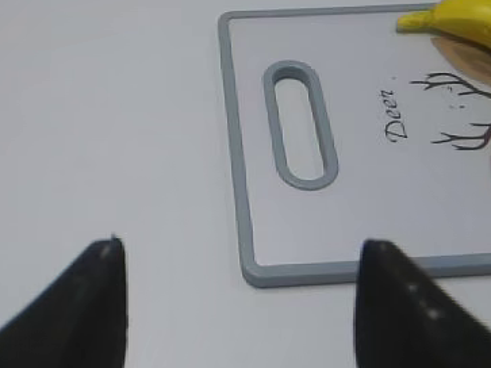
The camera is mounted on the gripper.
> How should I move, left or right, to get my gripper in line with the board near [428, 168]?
Right.
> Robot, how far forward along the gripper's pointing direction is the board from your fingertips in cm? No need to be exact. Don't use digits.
Twenty-nine centimetres.
